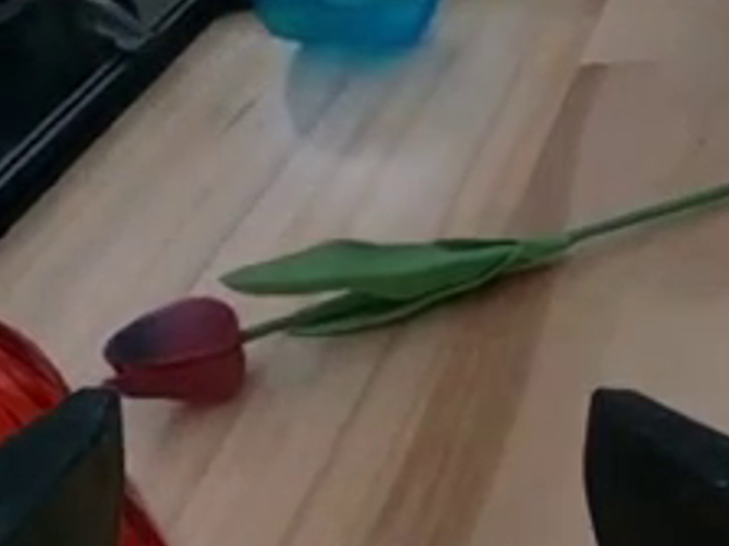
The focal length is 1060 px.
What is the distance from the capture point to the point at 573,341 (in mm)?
322

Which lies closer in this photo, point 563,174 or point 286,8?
point 563,174

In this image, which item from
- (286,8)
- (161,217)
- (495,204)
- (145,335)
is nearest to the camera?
(145,335)

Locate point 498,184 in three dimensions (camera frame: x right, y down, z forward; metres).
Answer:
(0.049, -0.033, 0.404)

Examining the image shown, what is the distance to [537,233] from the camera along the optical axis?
37.2 centimetres

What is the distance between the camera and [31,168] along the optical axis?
51.2 cm

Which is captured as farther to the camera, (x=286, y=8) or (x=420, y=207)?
(x=286, y=8)

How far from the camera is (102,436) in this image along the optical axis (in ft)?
0.303

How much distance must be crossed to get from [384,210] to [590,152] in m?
0.080

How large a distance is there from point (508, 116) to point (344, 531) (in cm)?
21.7

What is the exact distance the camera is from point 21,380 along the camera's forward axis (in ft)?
0.848

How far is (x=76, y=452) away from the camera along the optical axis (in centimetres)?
8.7

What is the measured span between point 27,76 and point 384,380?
2027 millimetres

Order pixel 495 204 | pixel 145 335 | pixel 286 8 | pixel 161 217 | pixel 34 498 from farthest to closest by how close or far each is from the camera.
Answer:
pixel 286 8 > pixel 161 217 > pixel 495 204 > pixel 145 335 > pixel 34 498

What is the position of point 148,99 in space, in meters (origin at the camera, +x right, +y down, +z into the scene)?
(-0.119, -0.095, 0.571)

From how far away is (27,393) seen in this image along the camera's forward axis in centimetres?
25.8

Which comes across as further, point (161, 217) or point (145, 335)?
point (161, 217)

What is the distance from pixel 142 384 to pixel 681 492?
0.264m

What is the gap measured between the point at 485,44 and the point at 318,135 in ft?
0.311

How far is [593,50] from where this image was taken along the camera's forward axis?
46.8 cm

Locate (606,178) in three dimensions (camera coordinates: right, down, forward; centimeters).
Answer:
(8.5, -3.4, 38.6)

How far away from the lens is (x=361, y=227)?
40.5 centimetres

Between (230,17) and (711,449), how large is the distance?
575mm
